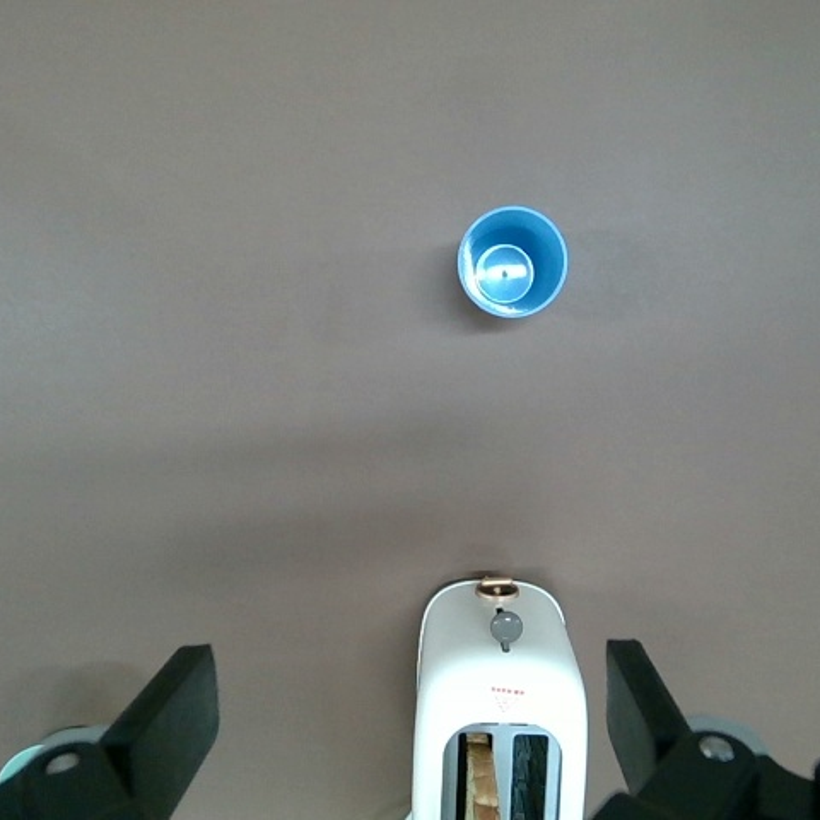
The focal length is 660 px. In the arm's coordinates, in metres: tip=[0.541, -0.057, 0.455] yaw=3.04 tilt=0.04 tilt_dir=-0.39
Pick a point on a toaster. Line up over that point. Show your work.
Toaster: pixel (494, 691)
Where the gripper would land: (457, 424)
Offset right in the image ≈ 0.031 m
Offset up in the image ≈ -0.182 m
Image right, in the arm's axes = (cos(yaw), sin(yaw)) = (cos(3.04), sin(3.04)) = (-0.995, 0.101)
Image up, in the arm's axes = (-sin(yaw), cos(yaw)) = (-0.101, -0.995)
Move = offset right * image right + offset up * image up = 0.031 * (-0.995, 0.101) + (-0.182) * (-0.101, -0.995) = (-0.012, 0.184) m
Goal = tip + move = (0.541, -0.057) + (-0.012, 0.184) = (0.529, 0.127) m
Length of the move = sqrt((-0.012)^2 + 0.184^2) = 0.184 m
Lined up before moving (within 0.02 m)? 0.184 >= 0.02, so no
